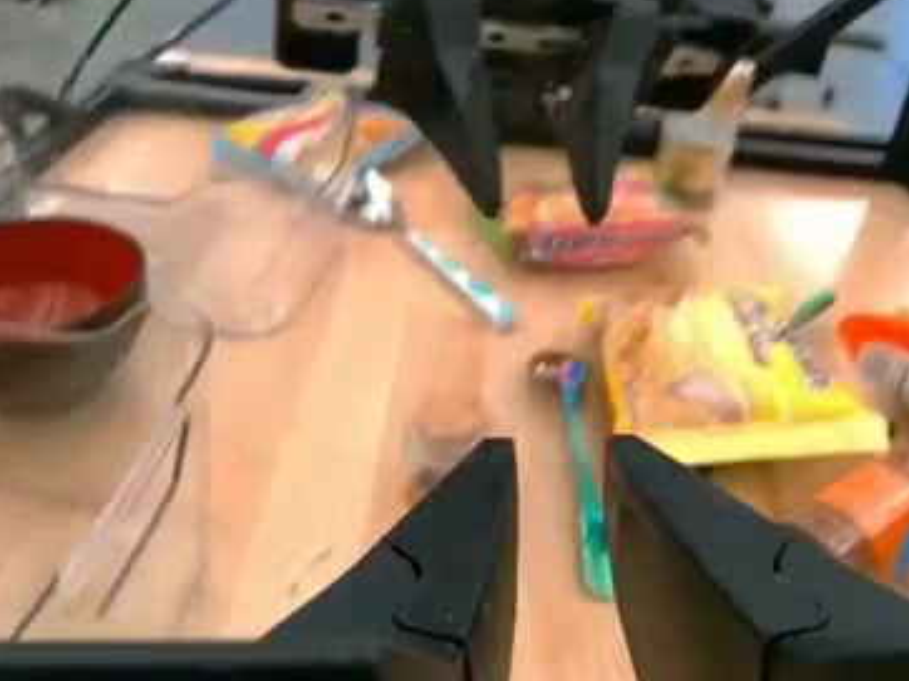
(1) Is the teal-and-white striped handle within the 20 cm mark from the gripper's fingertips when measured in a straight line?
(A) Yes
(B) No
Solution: B
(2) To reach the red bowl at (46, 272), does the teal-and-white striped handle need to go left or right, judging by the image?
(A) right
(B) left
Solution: B
